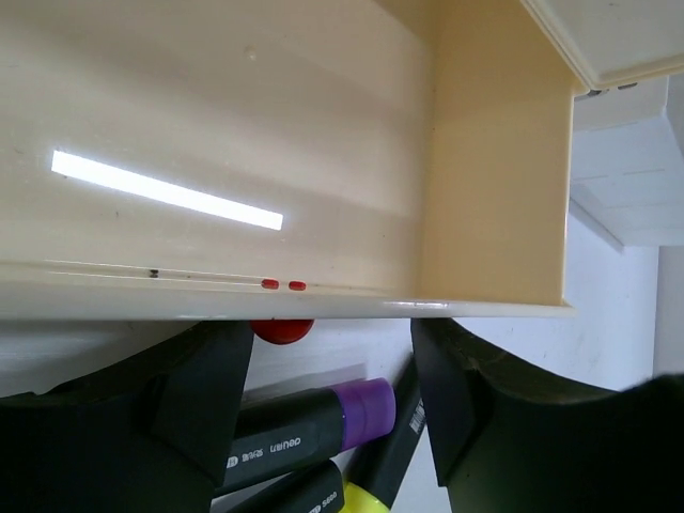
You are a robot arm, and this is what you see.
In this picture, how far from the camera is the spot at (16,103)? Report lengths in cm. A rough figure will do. 10
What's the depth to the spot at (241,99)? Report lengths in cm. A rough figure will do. 15
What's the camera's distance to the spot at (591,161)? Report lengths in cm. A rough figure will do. 30
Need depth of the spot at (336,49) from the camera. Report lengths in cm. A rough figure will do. 18
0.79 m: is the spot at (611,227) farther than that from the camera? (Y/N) N
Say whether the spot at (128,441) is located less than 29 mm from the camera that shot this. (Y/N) N
